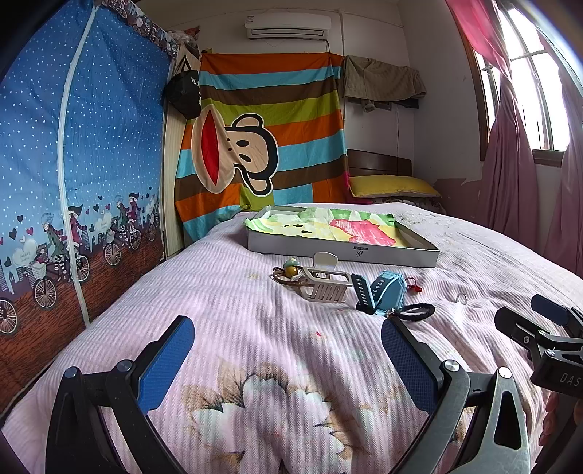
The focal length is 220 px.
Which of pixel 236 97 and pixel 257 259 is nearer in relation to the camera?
pixel 257 259

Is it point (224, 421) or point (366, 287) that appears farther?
point (366, 287)

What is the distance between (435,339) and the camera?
16.8 centimetres

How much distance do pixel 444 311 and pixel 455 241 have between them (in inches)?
12.58

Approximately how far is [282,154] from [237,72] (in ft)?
2.845

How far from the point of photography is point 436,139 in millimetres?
1352

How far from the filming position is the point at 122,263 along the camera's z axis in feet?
2.549

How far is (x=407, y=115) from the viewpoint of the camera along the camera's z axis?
5.272 feet

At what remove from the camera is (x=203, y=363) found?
0.134 m

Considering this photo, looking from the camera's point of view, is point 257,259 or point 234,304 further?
point 257,259

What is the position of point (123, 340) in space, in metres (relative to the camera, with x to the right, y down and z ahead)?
(-0.124, 0.064, 0.126)

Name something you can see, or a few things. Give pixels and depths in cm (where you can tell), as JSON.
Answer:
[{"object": "blue dotted wardrobe cover", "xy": [73, 146]}, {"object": "beige hair clip", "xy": [326, 284], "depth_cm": 24.2}]

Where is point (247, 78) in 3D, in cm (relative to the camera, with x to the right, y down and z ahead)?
(-33.3, -145.4, 141.8)

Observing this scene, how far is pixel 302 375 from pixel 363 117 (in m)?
2.083

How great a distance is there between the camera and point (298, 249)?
0.351 meters

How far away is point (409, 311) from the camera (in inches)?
9.78

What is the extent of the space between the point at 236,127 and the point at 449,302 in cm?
173.3

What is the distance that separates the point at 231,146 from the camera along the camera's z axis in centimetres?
142.8
